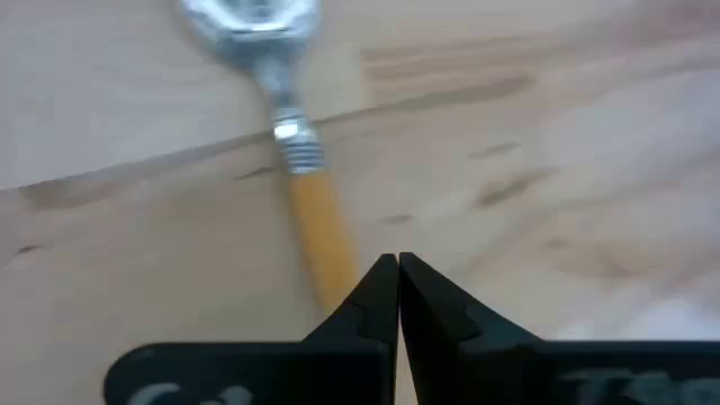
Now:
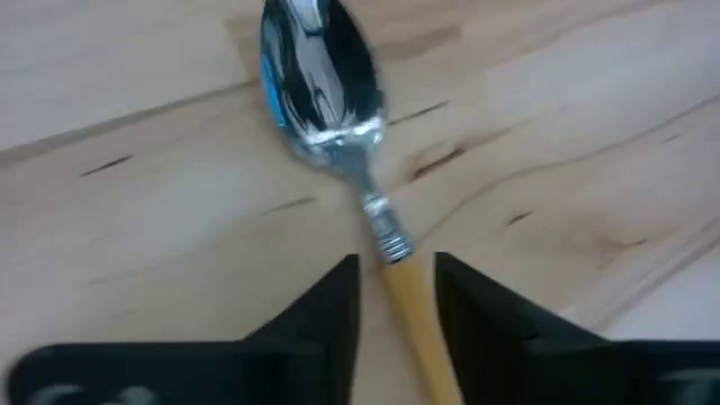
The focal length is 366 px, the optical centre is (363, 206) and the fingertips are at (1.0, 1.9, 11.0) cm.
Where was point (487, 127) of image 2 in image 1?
[542, 166]
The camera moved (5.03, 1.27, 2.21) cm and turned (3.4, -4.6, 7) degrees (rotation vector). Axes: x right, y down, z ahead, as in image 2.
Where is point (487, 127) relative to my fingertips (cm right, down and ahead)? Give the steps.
Match in image 1: (542, 166)
Lens distortion: small
With the camera's turn undone = (542, 166) rotated by (-3.4, 4.6, -7) degrees = (573, 162)
Disparity in x = 573 - 487 = 86 px
Pixels from centre = 573 - 363 = 210 px
Depth = (focal length * move right - pixels from centre * move ahead) / disparity = (366 * 5.03 - 210 * 2.21) / 86 = (1840.98 - 464.1) / 86 = 1376.88 / 86 = 16.0 cm
Right of the camera = (x - centre x) * depth / focal length = (487 - 363) * 16.0 / 366 = 5.4 cm
Down from the camera = (y - centre y) * depth / focal length = (127 - 206) * 16.0 / 366 = -3.5 cm
Offset = (right, down, depth) - fingertips = (5.4, -3.5, 16.0) - (1.0, 1.9, 11.0) = (4.4, -5.4, 5.0) cm
Would the fingertips close on that exact spot? no
